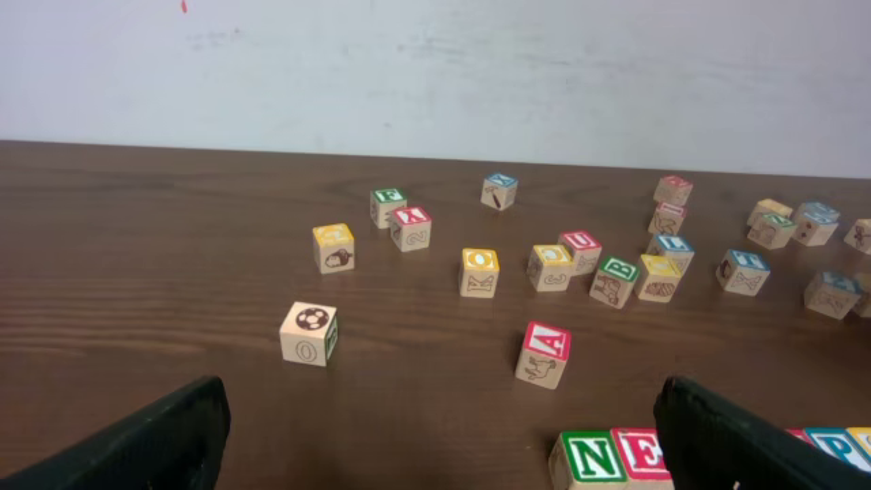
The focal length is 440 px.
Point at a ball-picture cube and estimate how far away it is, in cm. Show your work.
Pixel: (500, 184)
Endpoints: (495, 208), (502, 174)
Span in pixels = √((502 − 495)² + (208 − 174)²) = 35 px
Actual span ≈ 3.9 cm
Distance from the camera = focal length × actual span ÷ span in pixels = 440 × 3.9 ÷ 35 = 49.0 cm
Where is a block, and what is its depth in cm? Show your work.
Pixel: (309, 327)
Endpoints: (304, 362), (313, 304)
Span in pixels = √((313 − 304)² + (362 − 304)²) = 59 px
Actual span ≈ 3.9 cm
Distance from the camera = focal length × actual span ÷ span in pixels = 440 × 3.9 ÷ 59 = 29.1 cm
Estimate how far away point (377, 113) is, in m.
0.58
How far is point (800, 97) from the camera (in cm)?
63.1
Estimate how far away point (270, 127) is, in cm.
56.9
